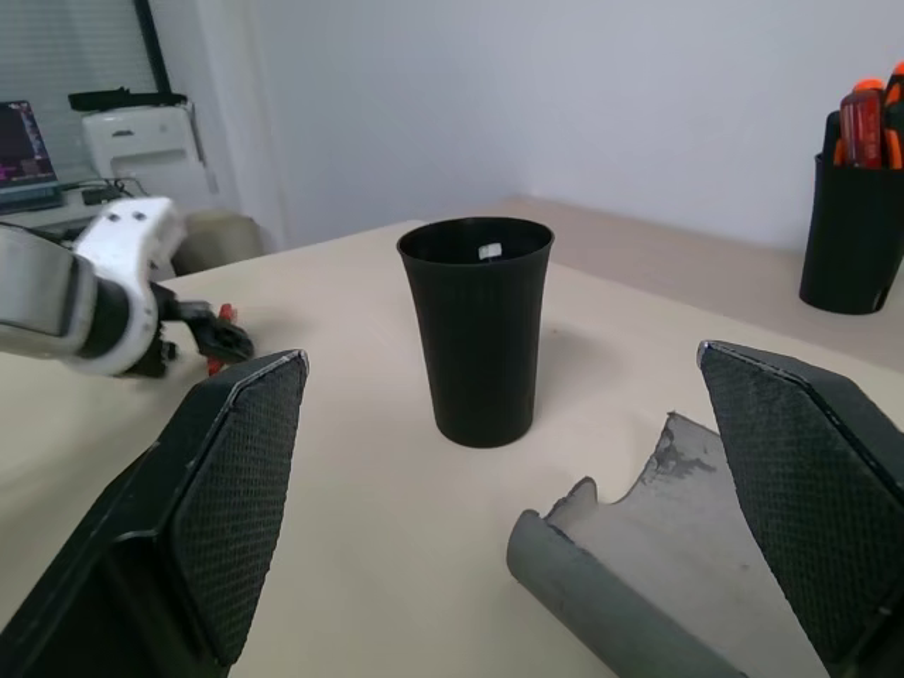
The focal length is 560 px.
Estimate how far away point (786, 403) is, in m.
0.076
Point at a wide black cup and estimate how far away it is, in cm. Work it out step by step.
Location: (482, 394)
Edges: (476, 218), (476, 447)
Span in the image = 447 - 218 = 229 px
Real span: about 13.3 cm
Distance from the camera = focal length * real span / span in the image = 560 * 13.3 / 229 = 32.5 cm
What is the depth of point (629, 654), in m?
0.191
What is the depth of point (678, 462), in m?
0.272
